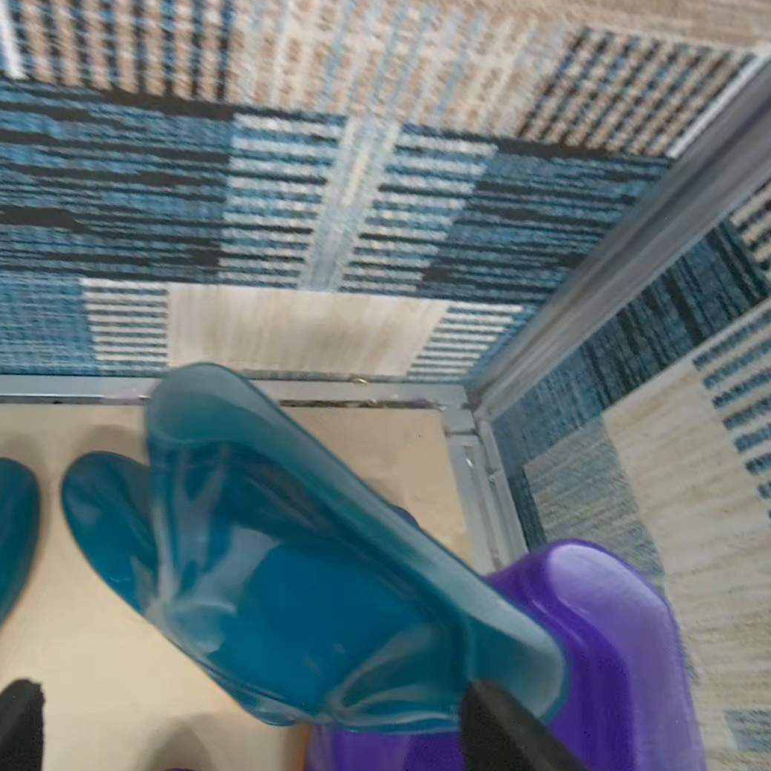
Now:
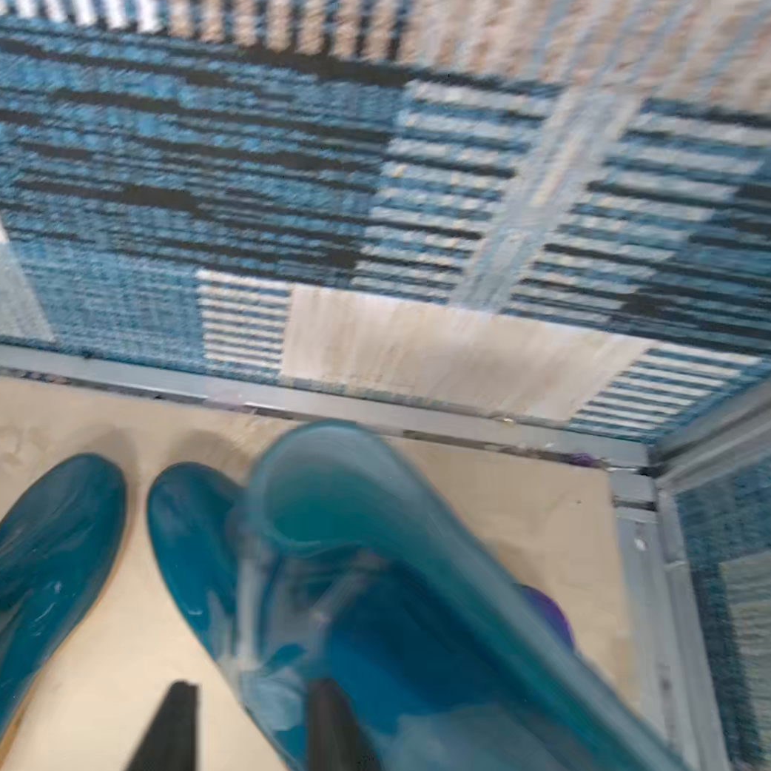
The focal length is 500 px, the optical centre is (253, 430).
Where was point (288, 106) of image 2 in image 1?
[143, 135]
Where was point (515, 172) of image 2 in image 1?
[327, 179]
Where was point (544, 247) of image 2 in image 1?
[359, 236]
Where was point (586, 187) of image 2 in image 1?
[378, 188]
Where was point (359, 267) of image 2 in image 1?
[221, 263]
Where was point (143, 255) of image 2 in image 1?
[27, 269]
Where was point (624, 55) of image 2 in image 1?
[382, 95]
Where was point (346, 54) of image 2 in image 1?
[185, 95]
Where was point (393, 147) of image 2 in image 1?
[233, 165]
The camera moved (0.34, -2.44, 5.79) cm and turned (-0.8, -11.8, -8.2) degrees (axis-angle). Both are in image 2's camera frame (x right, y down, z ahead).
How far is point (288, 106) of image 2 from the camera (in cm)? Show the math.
Match in image 1: (143, 135)
Lens distortion: small, but non-square pixels can throw off triangulation
Estimated depth ≈ 25.3 cm
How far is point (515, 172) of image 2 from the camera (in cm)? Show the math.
Match in image 1: (327, 179)
Lens distortion: small, but non-square pixels can throw off triangulation
Estimated depth ≈ 26.3 cm
